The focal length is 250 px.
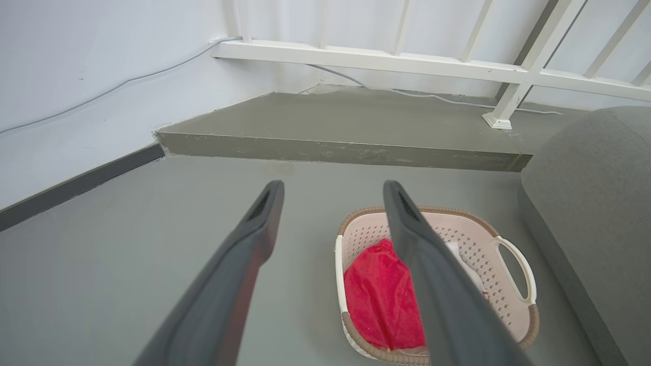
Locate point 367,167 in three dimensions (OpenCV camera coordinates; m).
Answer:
(0.124, -0.021, 0.715)

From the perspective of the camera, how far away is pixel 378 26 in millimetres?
806

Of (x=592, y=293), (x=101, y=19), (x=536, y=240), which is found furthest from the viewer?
(x=536, y=240)

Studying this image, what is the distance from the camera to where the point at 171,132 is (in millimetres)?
644

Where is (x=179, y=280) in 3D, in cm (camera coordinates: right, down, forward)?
(-27.7, 20.3, 46.9)

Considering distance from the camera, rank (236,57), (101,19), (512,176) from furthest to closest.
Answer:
(512,176)
(236,57)
(101,19)

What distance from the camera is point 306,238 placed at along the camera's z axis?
1.804 feet

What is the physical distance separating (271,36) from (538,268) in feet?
2.896

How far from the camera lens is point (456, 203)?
25.28 inches

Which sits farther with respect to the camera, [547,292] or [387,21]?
[387,21]

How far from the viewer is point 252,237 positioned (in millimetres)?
80

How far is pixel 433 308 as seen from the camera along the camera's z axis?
2.45 inches

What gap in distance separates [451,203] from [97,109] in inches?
33.77

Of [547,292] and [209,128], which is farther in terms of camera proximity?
[209,128]

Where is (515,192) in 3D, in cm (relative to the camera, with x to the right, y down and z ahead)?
(53.6, 5.0, 68.2)

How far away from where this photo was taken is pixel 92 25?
0.436m

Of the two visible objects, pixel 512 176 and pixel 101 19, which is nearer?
pixel 101 19

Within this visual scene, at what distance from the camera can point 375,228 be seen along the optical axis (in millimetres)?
470

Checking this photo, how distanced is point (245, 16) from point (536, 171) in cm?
75.1

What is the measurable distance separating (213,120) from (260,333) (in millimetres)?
545

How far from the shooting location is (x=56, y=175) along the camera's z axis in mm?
534

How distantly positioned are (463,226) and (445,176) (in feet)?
0.935

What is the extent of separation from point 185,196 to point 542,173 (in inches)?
31.63
